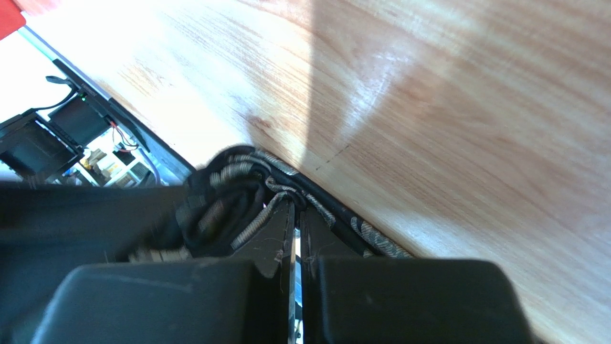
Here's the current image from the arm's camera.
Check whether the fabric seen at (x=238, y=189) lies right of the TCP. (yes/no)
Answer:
no
